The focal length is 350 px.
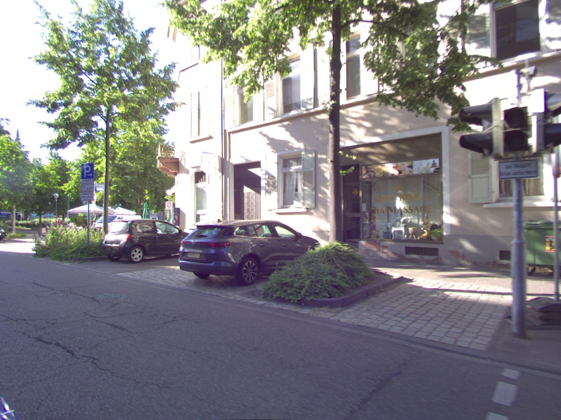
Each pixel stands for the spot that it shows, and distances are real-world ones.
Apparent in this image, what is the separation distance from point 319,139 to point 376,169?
8.42 feet

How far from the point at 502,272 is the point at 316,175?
6.70 meters

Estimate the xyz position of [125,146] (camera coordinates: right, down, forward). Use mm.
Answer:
(-15811, -6331, 34559)

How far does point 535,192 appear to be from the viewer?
33.3ft

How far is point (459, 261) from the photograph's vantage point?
1077cm

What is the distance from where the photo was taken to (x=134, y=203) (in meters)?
34.2

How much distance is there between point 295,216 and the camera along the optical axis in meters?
14.3

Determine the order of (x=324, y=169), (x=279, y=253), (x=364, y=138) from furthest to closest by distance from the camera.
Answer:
1. (x=324, y=169)
2. (x=364, y=138)
3. (x=279, y=253)

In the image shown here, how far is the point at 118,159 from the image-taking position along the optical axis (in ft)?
52.1

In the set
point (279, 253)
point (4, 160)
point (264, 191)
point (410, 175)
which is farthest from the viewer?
point (4, 160)

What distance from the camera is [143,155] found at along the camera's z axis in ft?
118

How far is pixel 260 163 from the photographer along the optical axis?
1550 centimetres

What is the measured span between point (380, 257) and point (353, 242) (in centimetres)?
254

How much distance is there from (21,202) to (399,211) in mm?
32839

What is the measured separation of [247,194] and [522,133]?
10278 mm

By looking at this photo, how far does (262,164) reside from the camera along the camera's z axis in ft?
50.7

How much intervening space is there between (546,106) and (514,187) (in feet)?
22.9

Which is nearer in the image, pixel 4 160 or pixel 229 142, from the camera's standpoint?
pixel 229 142

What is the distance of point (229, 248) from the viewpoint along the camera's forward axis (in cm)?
748

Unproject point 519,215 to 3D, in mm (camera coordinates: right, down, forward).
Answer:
(6481, 129, 10014)

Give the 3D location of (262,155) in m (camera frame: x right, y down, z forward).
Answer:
(-0.80, -2.37, 15.46)

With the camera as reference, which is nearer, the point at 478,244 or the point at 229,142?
the point at 478,244

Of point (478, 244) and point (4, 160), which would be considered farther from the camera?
point (4, 160)
